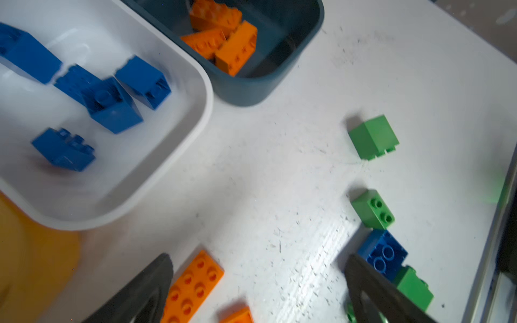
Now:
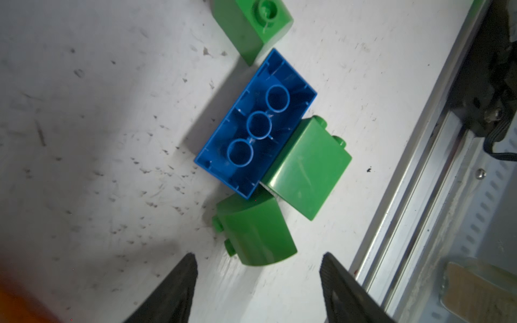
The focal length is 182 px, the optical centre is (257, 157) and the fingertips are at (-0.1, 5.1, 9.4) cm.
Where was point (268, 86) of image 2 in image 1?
[383, 245]
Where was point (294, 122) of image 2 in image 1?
[397, 266]
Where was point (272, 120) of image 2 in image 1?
[386, 263]
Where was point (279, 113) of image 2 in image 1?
[389, 261]
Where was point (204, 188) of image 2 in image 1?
[341, 291]
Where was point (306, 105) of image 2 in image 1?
[402, 258]
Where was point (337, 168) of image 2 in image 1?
[425, 301]
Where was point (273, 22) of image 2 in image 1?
[389, 222]
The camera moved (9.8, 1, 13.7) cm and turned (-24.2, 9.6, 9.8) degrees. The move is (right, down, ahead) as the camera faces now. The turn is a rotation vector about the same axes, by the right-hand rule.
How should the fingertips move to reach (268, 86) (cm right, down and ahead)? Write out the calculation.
Match in image 1: (383, 245)
Lens distortion: small
Corrected for the turn = (383, 245) rotated by (24.2, -9.6, -9.8) degrees = (340, 142)
Shift in x = 340 − 268 = 72 px
Pixels from centre = 340 − 257 = 83 px
Depth = (focal length × move right − pixels from centre × move ahead) / shift = (182 × 9.8 − 83 × 13.7) / 72 = (1783.6 − 1137.1) / 72 = 646.5 / 72 = 9.0 cm
Right of the camera ≈ 0.5 cm
Down from the camera ≈ -3.2 cm
Offset = (right, down, depth) − fingertips = (0.5, -3.2, 9.0) − (-0.1, 5.1, 9.4) = (0.6, -8.3, -0.4) cm
If I closed now, would that point be between the fingertips? no
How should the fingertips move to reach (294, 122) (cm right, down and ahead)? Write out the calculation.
Match in image 1: (397, 266)
Lens distortion: small
Corrected for the turn = (397, 266) rotated by (24.2, -9.6, -9.8) degrees = (349, 156)
Shift in x = 349 − 294 = 55 px
Pixels from centre = 349 − 257 = 92 px
Depth = (focal length × move right − pixels from centre × move ahead) / shift = (182 × 9.8 − 92 × 13.7) / 55 = (1783.6 − 1260.4) / 55 = 523.2 / 55 = 9.5 cm
Right of the camera = (x − centre x) × depth / focal length = (294 − 257) × 9.5 / 182 = 1.9 cm
Down from the camera = (y − centre y) × depth / focal length = (122 − 157) × 9.5 / 182 = -1.8 cm
Offset = (right, down, depth) − fingertips = (1.9, -1.8, 9.5) − (-0.1, 5.1, 9.4) = (2.0, -6.9, 0.1) cm
If I closed now, would that point be between the fingertips? no
